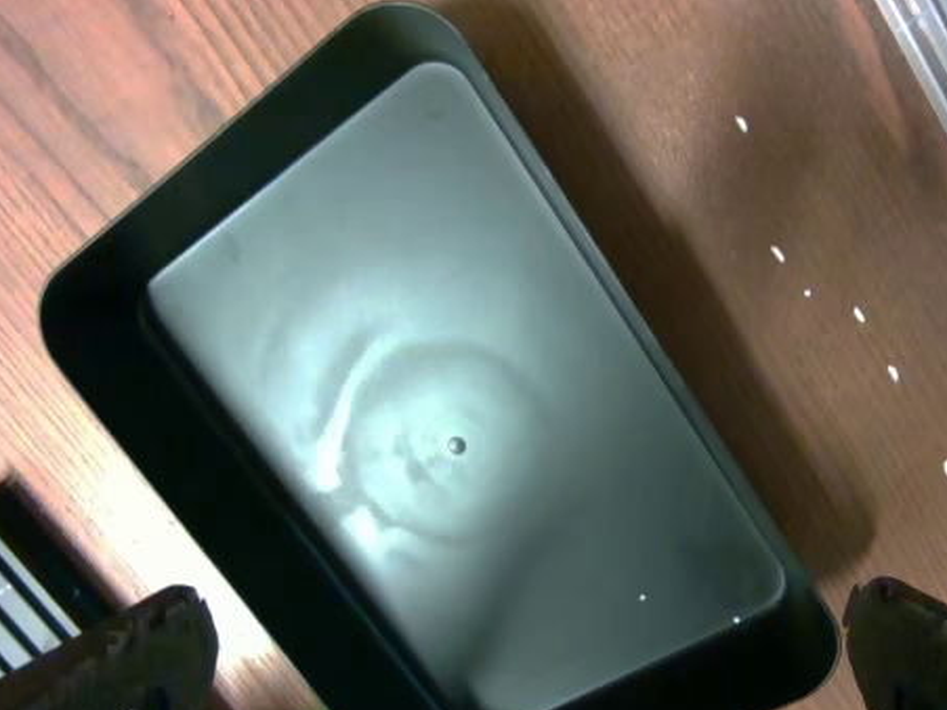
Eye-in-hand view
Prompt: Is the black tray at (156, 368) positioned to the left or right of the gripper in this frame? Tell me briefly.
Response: Easy: left.

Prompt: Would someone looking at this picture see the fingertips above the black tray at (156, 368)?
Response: No.

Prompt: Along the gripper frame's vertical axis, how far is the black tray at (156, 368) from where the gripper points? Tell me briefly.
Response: You'd move 1.9 inches down.

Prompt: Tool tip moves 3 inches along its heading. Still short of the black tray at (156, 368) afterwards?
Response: yes

